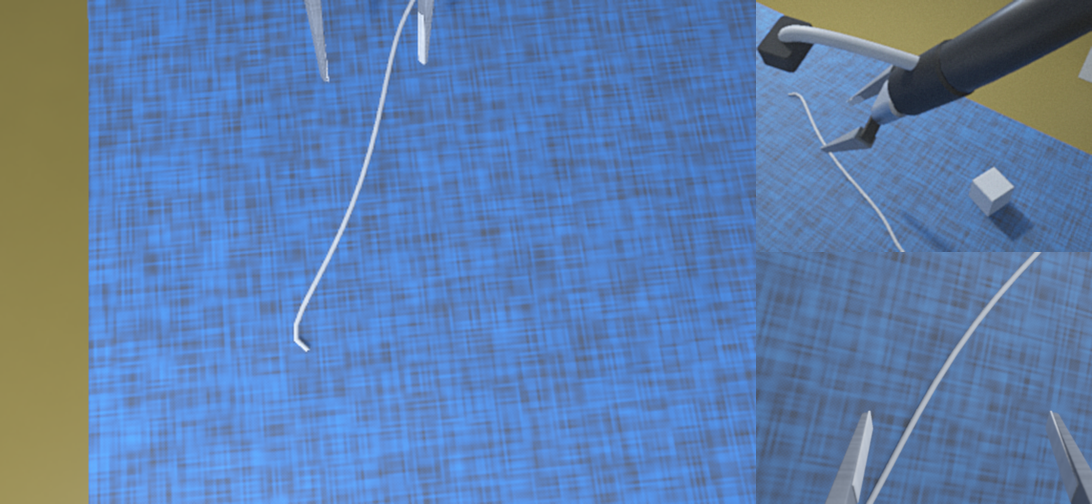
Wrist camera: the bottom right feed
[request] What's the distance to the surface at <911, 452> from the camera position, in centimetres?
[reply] Approx. 25.2 centimetres.
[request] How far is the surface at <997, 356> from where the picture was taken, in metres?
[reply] Approx. 0.266 metres.
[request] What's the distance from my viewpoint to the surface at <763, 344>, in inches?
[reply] Approx. 9.4 inches.
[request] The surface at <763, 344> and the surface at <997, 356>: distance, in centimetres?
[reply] Approx. 16.4 centimetres.
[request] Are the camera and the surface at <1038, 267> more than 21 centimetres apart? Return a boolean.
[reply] True
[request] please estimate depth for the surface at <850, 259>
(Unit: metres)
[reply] Approx. 0.251 metres.
